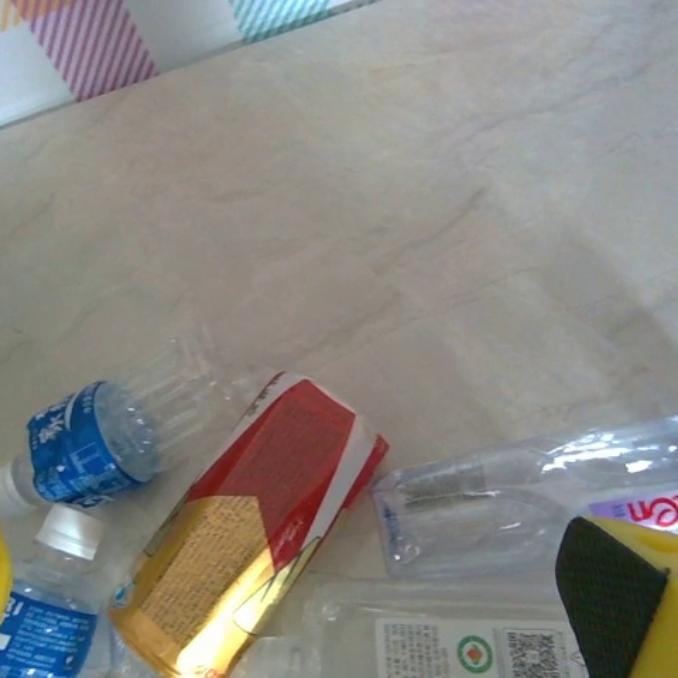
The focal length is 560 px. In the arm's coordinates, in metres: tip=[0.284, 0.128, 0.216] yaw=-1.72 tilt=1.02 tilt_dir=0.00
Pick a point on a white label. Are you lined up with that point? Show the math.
White label: pixel (414, 646)
Going straight down, the gripper lands at: (377, 619)
Error right in the image ≈ 0.014 m
Error up in the image ≈ -0.010 m
Image right, in the arm's axes = (cos(yaw), sin(yaw)) = (cos(-1.72), sin(-1.72)) = (-0.149, -0.989)
Image up, in the arm's axes = (-sin(yaw), cos(yaw)) = (0.989, -0.149)
Move = error right × image right + error up × image up = 0.014 × (-0.149, -0.989) + (-0.010) × (0.989, -0.149) = (-0.012, -0.012) m
Target = tip + move = (0.284, 0.128) + (-0.012, -0.012) = (0.272, 0.116) m
Distance to move = √((-0.012)² + (-0.012)²) = 0.017 m
Lined up (within 0.02 m)? 0.017 < 0.02, so yes
